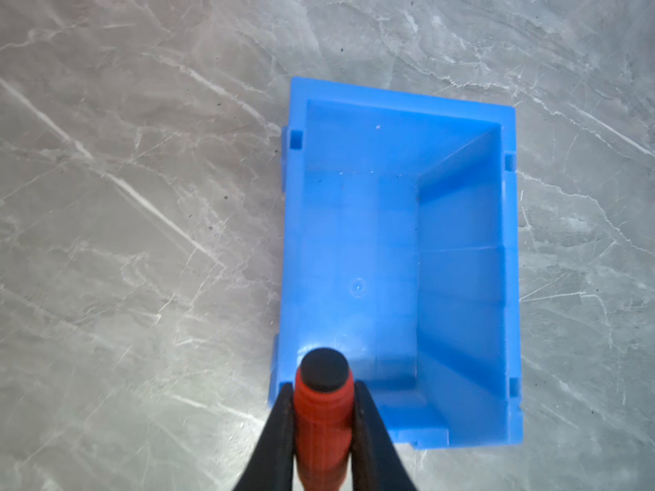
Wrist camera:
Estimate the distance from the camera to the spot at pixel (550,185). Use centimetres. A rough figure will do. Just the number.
32
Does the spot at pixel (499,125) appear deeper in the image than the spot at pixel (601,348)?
no
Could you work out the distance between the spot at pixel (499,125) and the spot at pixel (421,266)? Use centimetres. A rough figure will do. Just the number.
14
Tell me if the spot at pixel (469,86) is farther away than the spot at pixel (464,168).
yes
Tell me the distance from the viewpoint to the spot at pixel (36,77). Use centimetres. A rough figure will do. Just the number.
24
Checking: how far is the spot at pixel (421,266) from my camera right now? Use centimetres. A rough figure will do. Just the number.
28
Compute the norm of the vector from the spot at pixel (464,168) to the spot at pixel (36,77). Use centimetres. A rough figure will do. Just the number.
38
